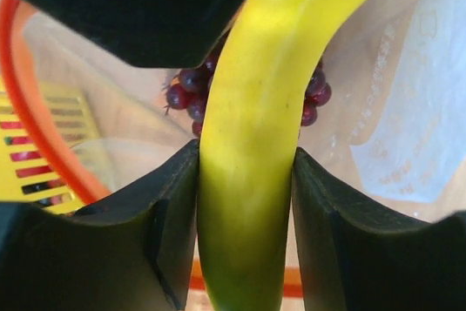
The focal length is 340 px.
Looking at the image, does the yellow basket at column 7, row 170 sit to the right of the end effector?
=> No
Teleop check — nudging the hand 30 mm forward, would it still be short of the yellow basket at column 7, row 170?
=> Yes
